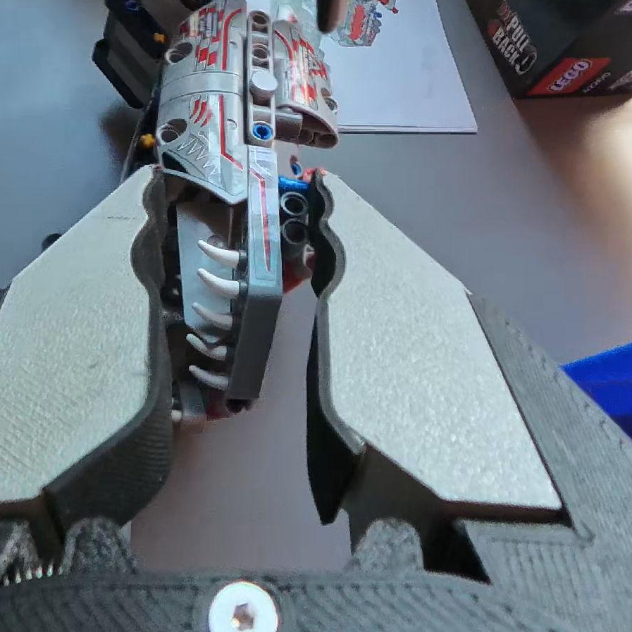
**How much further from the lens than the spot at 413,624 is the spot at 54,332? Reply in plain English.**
My estimate is 2.6 cm.

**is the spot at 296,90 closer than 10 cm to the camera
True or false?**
False

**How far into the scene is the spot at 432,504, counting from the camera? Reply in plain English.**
Estimated at 7.0 cm.

